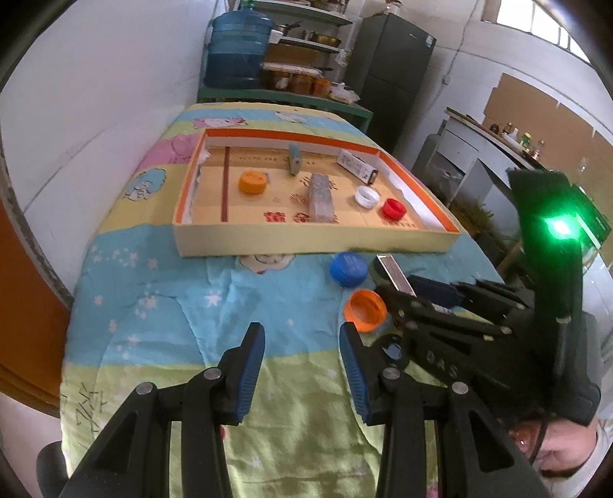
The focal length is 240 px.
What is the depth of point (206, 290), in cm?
15.2
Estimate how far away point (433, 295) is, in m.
0.171
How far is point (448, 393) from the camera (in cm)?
6.4
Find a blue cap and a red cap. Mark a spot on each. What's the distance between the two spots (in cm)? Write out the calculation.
Blue cap: pixel (348, 267), depth: about 18.2 cm
Red cap: pixel (394, 210), depth: about 27.4 cm
Gap in the image plane: about 10.7 cm
Depth gap = 27.4 - 18.2 = 9.2 cm
Total distance = sqrt(gap in the image plane^2 + depth gap^2) = sqrt(10.7^2 + 9.2^2) = 14.1 cm
